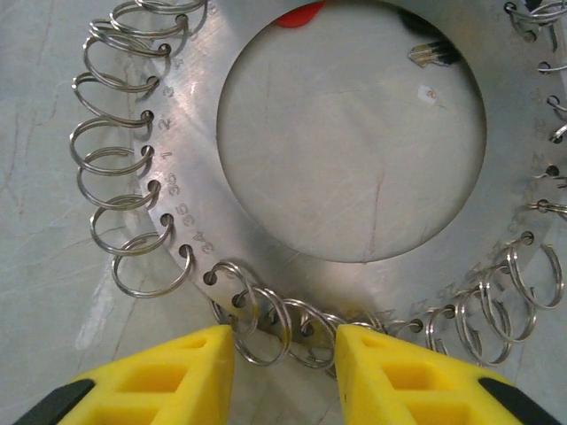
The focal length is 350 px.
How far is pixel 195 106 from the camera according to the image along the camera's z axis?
0.115 metres

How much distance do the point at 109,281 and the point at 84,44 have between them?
0.262 ft

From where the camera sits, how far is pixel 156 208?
0.112 m

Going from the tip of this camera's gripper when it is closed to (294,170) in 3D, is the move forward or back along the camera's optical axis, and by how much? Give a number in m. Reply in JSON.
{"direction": "forward", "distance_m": 0.021}

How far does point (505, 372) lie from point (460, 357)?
1.5 centimetres

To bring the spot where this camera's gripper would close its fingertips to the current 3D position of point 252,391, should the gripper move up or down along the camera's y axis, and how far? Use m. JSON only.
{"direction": "down", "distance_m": 0.020}

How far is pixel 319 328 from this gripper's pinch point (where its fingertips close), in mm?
19

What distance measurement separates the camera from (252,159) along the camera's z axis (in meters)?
0.114

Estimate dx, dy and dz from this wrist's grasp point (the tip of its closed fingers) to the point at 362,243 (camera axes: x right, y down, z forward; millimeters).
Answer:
(25, -25, 19)

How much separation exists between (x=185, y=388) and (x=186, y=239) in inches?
2.21

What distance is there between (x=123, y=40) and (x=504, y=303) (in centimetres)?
15.3

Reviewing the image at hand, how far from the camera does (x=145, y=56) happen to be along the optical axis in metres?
0.117

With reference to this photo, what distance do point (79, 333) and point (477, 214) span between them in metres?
0.133

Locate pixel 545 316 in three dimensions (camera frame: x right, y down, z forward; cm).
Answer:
(8.5, 3.3, 11.1)

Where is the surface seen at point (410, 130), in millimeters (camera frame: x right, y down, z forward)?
(44, -28, 115)

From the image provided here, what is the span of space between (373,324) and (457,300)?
2.8cm

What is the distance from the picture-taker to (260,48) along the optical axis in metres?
0.117

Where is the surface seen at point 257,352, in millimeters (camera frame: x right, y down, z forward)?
(-7, 43, 108)

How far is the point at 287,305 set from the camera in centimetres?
10.9

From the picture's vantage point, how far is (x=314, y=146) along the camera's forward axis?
0.376 feet

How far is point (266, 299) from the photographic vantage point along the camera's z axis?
0.108m

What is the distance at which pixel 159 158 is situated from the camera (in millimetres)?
113
